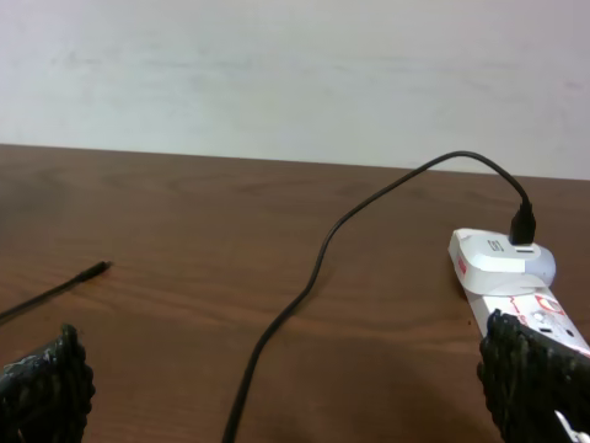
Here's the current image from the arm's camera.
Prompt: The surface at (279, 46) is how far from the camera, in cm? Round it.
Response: ~54 cm

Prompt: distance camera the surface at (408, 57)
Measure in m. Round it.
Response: ~0.53 m

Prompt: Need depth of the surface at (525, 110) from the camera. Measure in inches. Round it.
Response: ~22 in

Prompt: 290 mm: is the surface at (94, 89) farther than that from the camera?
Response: yes

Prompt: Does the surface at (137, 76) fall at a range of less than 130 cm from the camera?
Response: yes

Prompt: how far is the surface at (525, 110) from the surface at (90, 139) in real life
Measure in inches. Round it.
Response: ~26 in

